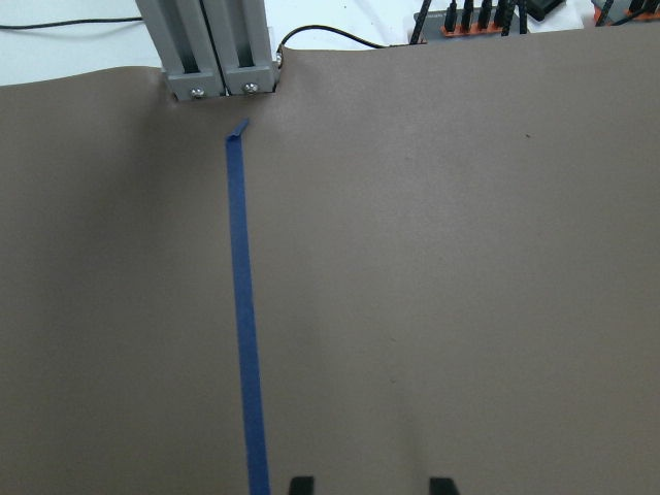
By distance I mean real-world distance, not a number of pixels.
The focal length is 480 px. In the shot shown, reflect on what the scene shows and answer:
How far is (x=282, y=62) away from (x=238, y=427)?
22.3 centimetres

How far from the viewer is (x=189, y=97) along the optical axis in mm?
299

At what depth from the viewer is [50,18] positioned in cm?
45.7

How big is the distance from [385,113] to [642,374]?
0.690 feet

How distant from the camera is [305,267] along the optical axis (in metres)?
0.27

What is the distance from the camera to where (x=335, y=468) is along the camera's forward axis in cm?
23.8

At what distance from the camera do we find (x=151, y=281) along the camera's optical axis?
0.27 m

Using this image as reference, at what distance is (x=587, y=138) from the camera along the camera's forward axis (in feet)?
1.00

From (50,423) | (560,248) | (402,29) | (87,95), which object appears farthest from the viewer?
(402,29)

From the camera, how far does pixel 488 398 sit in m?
0.25

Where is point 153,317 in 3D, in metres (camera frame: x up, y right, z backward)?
(-0.039, -0.097, -0.260)

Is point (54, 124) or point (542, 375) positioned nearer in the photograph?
point (542, 375)

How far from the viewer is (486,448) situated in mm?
243

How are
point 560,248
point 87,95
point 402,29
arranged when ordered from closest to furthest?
point 560,248
point 87,95
point 402,29

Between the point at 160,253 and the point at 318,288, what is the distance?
9.2cm

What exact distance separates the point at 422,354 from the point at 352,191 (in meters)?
0.10

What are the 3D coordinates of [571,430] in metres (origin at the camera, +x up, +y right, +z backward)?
(-0.096, 0.124, -0.246)

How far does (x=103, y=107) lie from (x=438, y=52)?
0.730ft

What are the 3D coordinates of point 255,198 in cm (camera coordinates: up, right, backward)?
(2.8, -4.5, -28.5)

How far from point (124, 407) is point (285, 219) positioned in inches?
5.19

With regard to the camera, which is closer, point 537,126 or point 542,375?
point 542,375

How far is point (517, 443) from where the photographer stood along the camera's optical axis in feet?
0.80

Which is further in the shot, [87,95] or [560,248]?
[87,95]
